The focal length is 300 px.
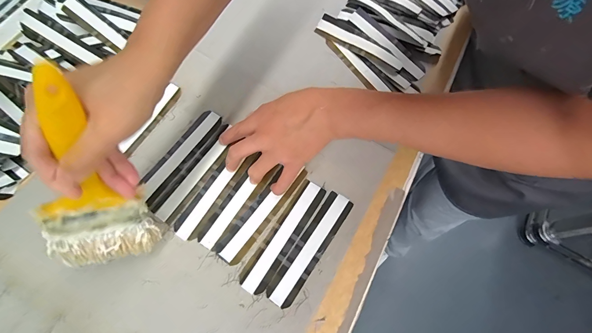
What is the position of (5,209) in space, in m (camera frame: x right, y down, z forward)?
(-0.334, 0.050, 0.350)

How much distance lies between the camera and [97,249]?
0.934 ft

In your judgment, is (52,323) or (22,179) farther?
(22,179)

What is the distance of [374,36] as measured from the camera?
1.472ft

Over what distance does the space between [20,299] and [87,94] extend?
0.869 ft

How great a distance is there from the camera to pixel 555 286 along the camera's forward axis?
1.119 meters

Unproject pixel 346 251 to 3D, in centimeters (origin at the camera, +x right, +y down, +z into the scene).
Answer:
(5.8, 9.8, 35.0)

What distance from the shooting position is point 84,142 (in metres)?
0.209

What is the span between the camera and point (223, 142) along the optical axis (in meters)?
0.382

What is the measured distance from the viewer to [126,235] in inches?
11.53

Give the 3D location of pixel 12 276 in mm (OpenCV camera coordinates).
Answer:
(-305, 119, 327)

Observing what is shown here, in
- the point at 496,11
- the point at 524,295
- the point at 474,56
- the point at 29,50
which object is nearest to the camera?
the point at 496,11

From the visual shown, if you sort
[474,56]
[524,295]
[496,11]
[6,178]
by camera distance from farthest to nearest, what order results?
[524,295]
[474,56]
[6,178]
[496,11]

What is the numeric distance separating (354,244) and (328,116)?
15.3cm

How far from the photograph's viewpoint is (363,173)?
379 mm

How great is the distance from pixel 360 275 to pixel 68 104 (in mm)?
309

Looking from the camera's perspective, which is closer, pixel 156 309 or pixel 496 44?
pixel 496 44

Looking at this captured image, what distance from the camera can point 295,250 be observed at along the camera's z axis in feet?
1.141

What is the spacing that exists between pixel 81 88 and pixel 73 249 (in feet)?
0.512

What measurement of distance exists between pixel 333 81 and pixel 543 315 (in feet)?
4.225

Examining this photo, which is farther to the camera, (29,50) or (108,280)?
(29,50)

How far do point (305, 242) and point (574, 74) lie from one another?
0.271 metres

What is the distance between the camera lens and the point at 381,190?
0.380 m
